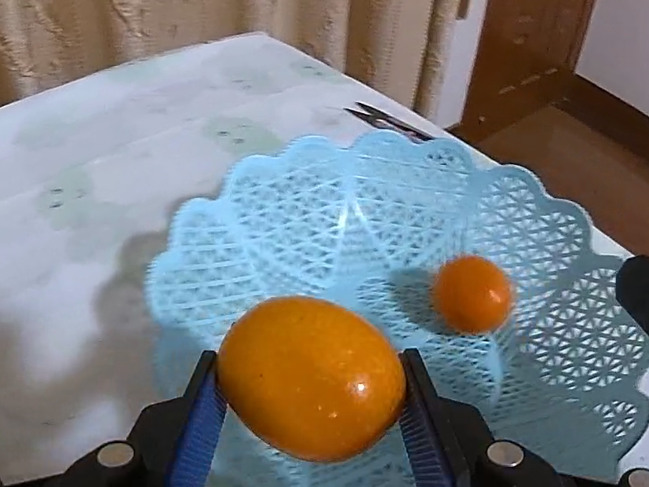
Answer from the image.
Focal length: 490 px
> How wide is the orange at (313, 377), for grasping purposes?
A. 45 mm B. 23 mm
A.
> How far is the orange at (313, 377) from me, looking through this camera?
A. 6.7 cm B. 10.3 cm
B.
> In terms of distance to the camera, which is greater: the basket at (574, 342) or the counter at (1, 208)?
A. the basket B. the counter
B.
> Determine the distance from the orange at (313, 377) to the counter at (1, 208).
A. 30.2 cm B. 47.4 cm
A.
